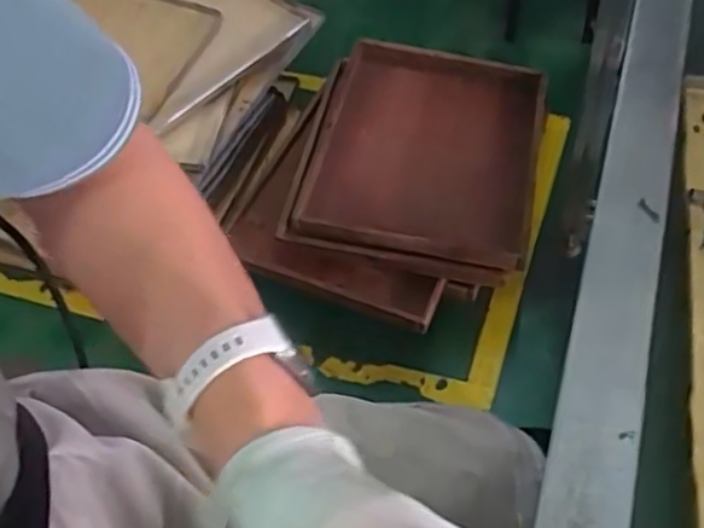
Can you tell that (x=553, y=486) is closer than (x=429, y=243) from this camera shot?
Yes

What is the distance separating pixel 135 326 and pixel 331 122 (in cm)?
101.6

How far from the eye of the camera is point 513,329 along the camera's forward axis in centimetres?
122.8

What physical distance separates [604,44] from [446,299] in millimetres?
507

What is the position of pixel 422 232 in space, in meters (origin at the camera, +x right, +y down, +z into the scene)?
(0.119, -0.054, 1.185)

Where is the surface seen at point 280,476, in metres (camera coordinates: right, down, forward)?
(-0.023, 0.073, 0.258)

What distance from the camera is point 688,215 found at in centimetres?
50.9

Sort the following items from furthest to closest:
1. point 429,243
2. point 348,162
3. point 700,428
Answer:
1. point 348,162
2. point 429,243
3. point 700,428

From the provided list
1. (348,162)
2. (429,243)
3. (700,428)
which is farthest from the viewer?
(348,162)

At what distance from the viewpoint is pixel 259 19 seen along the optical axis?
4.101 ft

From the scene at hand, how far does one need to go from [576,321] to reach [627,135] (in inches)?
6.52

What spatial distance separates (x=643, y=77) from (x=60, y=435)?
0.478 metres

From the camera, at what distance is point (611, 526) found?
392 millimetres

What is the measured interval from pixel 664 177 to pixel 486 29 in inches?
53.24

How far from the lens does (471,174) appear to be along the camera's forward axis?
132.5 cm

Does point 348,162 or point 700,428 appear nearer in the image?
point 700,428

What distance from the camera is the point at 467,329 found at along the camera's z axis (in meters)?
1.252

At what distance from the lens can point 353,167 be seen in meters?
1.320

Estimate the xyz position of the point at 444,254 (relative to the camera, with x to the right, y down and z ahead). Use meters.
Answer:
(0.156, -0.018, 1.178)

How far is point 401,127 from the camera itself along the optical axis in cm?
135.0

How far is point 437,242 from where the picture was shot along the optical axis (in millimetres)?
1176

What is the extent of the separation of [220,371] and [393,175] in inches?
41.41

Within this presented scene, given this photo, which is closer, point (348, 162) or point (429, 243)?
point (429, 243)
